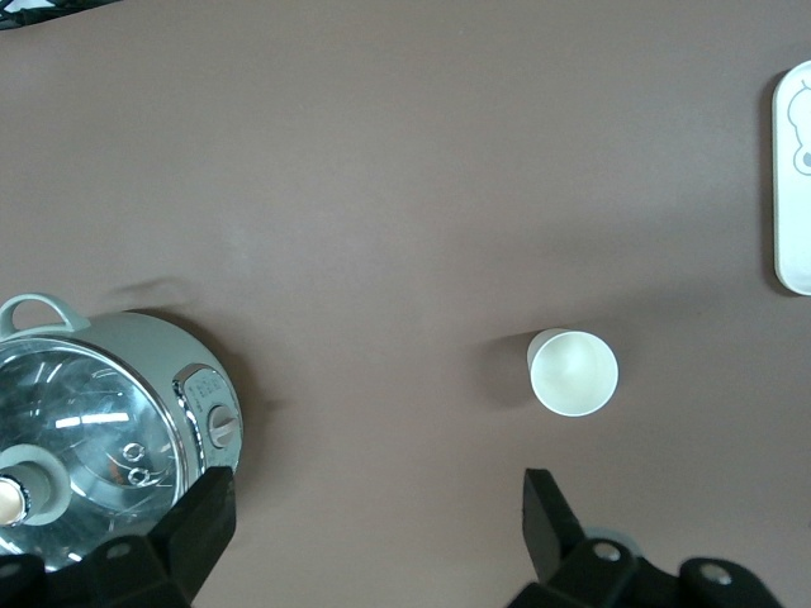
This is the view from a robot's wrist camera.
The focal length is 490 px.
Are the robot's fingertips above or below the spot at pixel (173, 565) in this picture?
above
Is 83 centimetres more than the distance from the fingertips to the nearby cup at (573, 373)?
yep
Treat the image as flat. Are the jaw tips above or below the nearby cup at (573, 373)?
below
